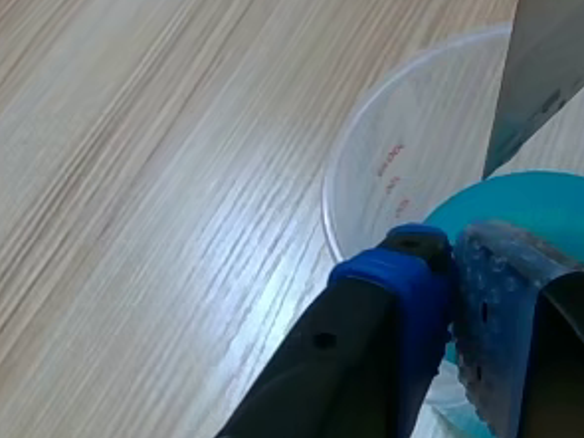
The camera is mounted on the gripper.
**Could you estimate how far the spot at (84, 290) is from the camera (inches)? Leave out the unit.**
11.4

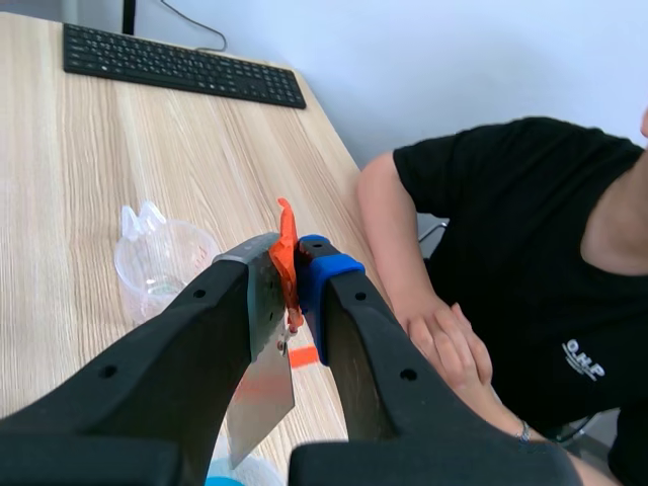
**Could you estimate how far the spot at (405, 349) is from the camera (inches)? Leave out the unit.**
2.8

